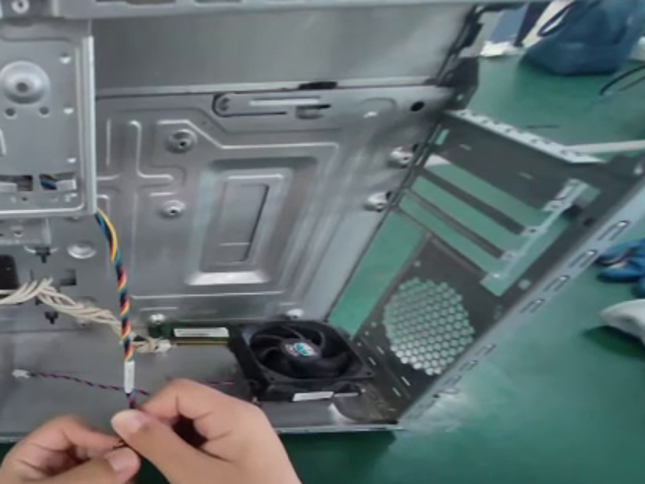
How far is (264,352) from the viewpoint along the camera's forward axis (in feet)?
1.328

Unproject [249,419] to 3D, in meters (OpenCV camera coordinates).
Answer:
(-0.030, 0.116, 0.247)

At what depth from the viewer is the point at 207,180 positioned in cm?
37.8

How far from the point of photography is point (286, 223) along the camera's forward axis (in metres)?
0.435

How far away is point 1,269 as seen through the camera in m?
0.364

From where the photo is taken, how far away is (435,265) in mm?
413

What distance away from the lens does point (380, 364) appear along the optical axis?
0.463m

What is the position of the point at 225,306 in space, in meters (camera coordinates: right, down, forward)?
(-0.082, 0.079, 0.485)

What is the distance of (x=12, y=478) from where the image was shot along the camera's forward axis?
0.212 m

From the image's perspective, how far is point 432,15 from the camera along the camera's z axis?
14.49 inches

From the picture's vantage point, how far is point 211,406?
0.241 m

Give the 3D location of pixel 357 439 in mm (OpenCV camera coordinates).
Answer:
(31, 204, 416)
